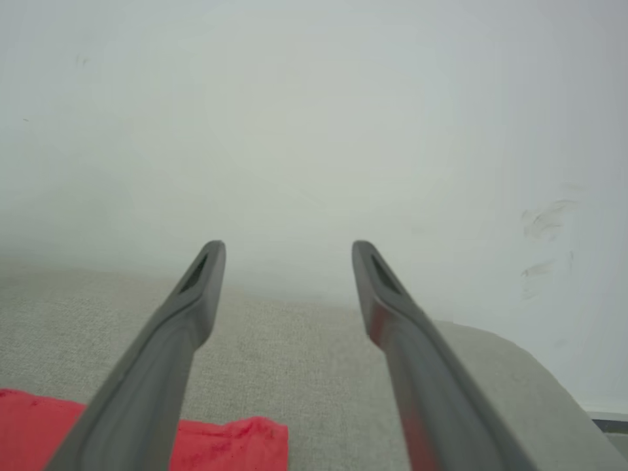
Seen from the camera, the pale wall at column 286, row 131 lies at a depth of 18.3 in.
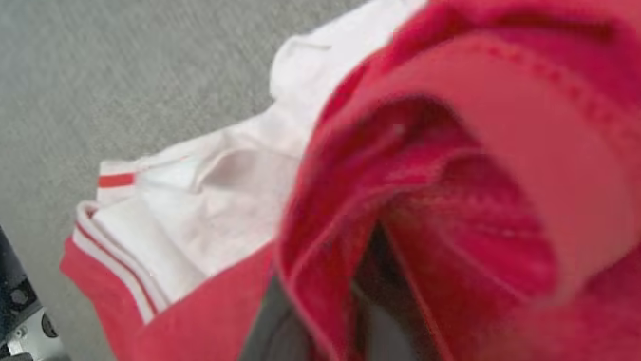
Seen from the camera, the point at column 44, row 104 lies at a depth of 5.8 in.
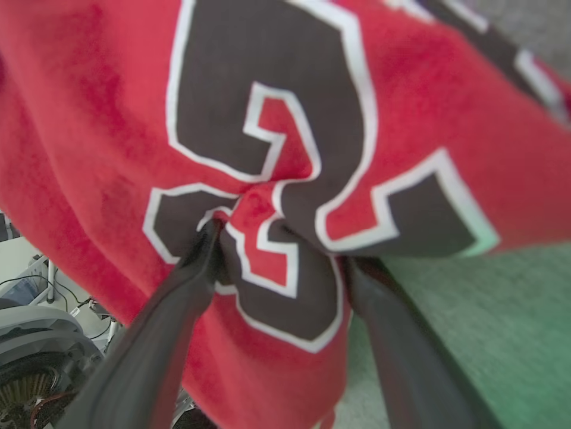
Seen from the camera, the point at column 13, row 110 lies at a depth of 4.5 in.
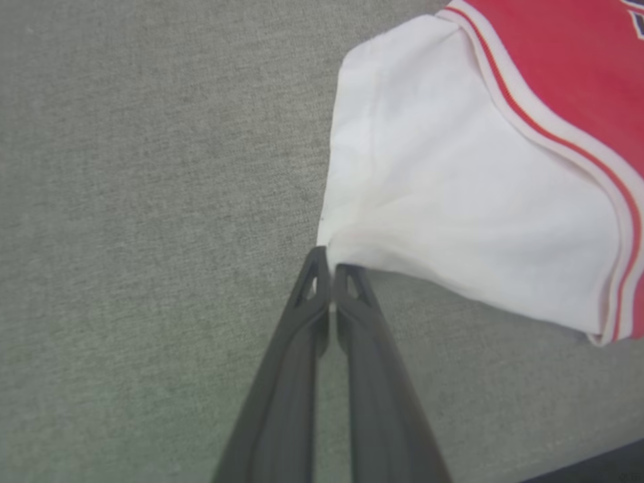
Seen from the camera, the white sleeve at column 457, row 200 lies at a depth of 4.9 in.
